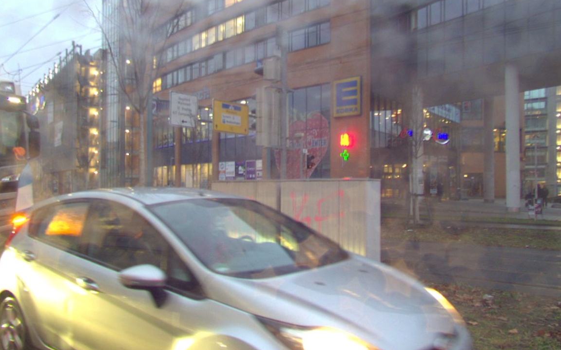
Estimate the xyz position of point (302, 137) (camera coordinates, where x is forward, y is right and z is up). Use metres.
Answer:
(9.26, 0.40, 0.70)

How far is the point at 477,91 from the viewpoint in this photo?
44464mm

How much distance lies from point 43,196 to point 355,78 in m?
37.7

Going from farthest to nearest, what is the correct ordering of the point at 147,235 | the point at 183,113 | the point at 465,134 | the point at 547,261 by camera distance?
the point at 465,134, the point at 183,113, the point at 547,261, the point at 147,235

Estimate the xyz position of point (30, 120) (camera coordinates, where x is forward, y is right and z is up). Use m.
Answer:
(7.26, -3.93, 0.84)

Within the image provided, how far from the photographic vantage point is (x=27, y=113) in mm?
7362

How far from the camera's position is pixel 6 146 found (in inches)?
270

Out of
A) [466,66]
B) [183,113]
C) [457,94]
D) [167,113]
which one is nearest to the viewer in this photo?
[183,113]

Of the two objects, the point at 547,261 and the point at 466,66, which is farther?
the point at 466,66

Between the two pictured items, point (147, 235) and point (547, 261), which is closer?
point (147, 235)

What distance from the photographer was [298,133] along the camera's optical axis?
917cm

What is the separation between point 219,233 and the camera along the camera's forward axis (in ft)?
13.7

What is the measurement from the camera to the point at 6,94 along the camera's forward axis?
6.92m

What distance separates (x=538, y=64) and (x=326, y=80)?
594 inches

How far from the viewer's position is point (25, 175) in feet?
22.5

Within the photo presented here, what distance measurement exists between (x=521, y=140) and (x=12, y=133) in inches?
1320

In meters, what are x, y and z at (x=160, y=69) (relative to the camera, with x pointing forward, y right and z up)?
(8.11, -2.04, 1.75)

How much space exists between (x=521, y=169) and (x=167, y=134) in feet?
129

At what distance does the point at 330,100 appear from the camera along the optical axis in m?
41.6

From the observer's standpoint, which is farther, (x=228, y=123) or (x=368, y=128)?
(x=368, y=128)

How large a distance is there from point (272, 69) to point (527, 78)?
118ft

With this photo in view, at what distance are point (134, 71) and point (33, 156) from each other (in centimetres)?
212

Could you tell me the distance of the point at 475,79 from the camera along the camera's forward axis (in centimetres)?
3960
